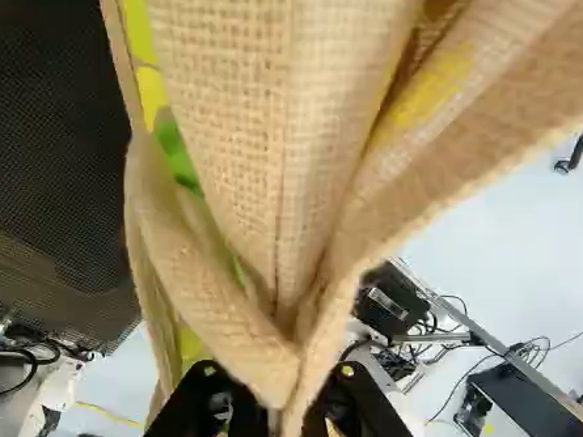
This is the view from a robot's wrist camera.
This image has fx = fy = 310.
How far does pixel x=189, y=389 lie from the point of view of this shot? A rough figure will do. 4 in
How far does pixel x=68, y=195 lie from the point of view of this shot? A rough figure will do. 15 in
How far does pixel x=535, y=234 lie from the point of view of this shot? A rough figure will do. 69 in
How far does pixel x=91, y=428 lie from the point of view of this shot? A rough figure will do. 48 in
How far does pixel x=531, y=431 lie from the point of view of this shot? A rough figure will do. 66 in
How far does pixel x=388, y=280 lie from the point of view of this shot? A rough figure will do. 32 in
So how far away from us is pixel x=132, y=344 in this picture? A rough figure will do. 46 in
